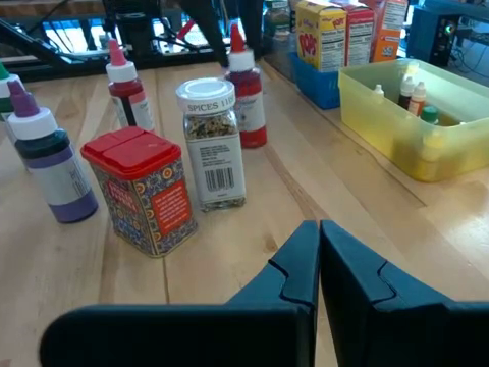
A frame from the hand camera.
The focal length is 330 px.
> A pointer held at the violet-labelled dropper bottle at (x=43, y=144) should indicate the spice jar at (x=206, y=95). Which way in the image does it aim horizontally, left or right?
Right
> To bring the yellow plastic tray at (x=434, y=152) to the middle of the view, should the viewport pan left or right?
Right
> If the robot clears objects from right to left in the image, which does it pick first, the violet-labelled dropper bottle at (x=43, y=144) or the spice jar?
The spice jar
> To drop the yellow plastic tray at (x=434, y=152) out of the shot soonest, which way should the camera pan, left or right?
Left
